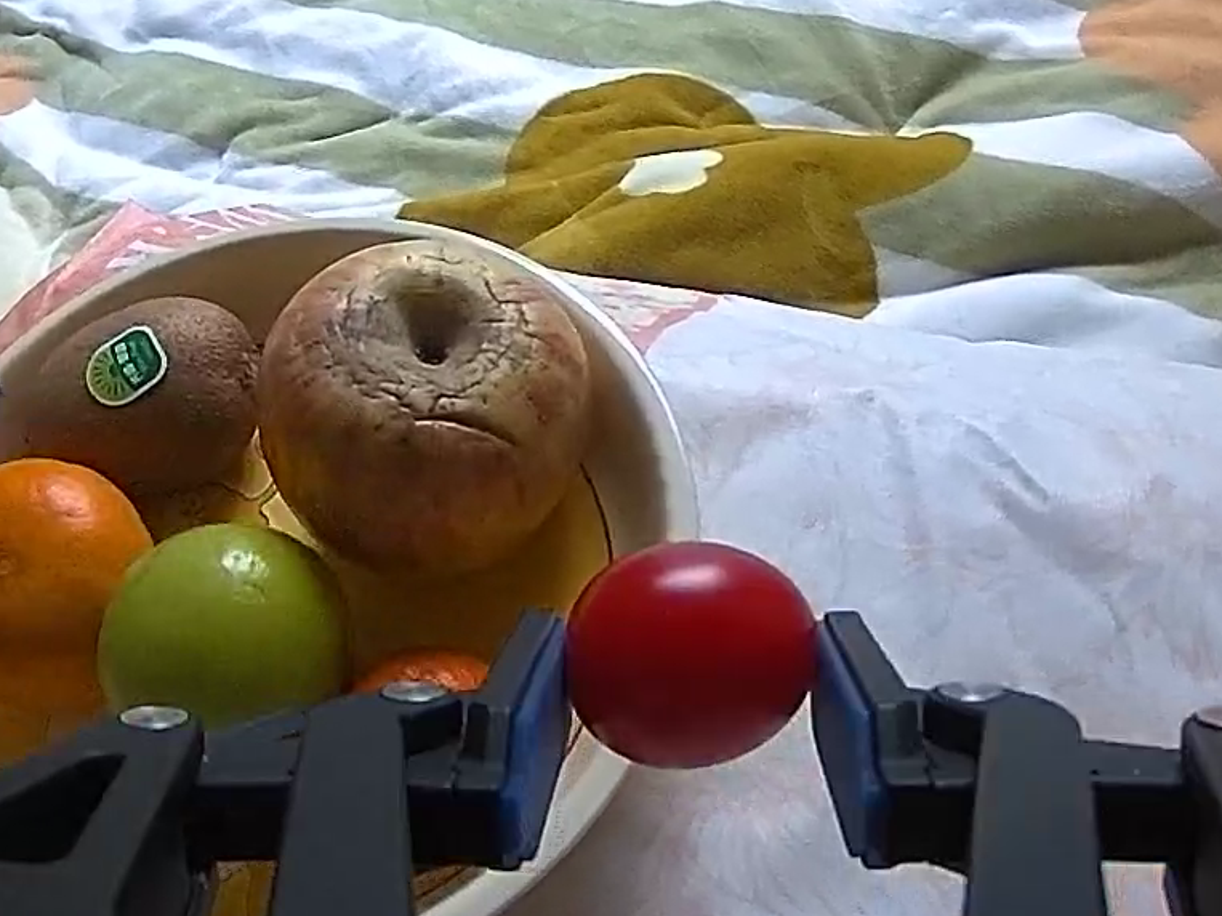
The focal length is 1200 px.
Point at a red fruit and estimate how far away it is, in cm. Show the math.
Position in the image: (687, 641)
Endpoints: (690, 543), (690, 766)
Apparent size = 766 − 543 = 223 px
Actual size ≈ 2.7 cm
Distance from the camera = focal length × actual size / apparent size = 1200 × 2.7 / 223 = 14.5 cm
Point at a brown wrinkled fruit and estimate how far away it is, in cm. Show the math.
Position in the image: (422, 380)
Endpoints: (257, 393), (590, 419)
Apparent size = √((590 − 257)² + (419 − 393)²) = 334 px
Actual size ≈ 6.9 cm
Distance from the camera = focal length × actual size / apparent size = 1200 × 6.9 / 334 = 24.8 cm
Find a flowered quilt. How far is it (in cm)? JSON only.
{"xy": [990, 34], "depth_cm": 71.3}
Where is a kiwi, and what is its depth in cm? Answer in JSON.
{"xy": [146, 394], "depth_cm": 26.4}
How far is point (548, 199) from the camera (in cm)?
63.0
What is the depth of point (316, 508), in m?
0.231
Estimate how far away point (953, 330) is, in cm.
55.5
